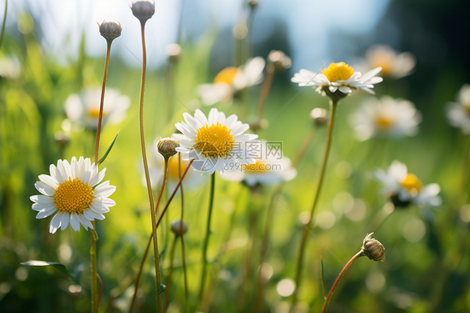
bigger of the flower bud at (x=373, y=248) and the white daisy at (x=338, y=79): the white daisy
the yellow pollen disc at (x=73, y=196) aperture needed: 14mm
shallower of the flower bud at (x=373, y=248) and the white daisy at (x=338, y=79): the flower bud
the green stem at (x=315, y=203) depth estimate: 195mm
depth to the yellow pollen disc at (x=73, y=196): 159mm
